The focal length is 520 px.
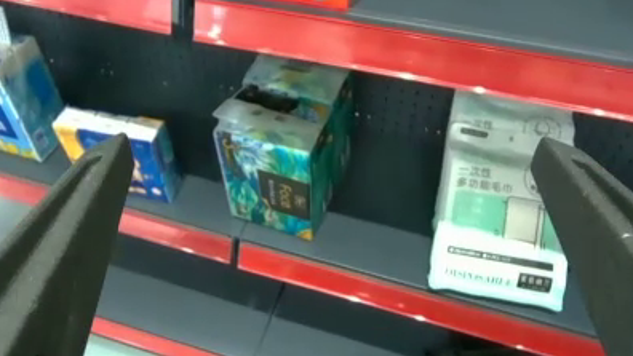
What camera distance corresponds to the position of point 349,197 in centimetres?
79.5

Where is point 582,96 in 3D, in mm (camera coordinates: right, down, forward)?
(211, -65, 421)

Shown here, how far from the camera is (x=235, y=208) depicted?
74.3 cm

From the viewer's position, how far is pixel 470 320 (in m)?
0.69

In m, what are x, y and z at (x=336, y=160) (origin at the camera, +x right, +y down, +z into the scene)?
(0.028, -0.025, 0.749)

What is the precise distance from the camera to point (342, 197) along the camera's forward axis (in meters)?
0.79

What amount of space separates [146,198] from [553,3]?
1.915ft

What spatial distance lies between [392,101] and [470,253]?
27.4 centimetres

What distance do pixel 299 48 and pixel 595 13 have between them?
0.26 m

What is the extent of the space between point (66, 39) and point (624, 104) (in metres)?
0.86

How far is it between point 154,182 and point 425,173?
41.3 cm

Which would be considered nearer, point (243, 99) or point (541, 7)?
point (541, 7)

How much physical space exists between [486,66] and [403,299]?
36.8 centimetres

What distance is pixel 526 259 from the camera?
2.242 feet

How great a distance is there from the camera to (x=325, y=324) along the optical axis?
39.77 inches

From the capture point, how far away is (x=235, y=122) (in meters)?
0.63

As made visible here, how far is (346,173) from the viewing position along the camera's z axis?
2.696ft

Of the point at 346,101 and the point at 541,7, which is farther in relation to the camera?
the point at 346,101

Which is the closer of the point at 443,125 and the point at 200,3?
the point at 200,3

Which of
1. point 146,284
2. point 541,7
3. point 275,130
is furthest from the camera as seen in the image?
point 146,284

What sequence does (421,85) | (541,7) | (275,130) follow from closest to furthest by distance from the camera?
(541,7), (275,130), (421,85)

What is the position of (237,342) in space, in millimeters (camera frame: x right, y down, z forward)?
(-148, 307, 971)

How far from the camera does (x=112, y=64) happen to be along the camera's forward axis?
0.91 metres
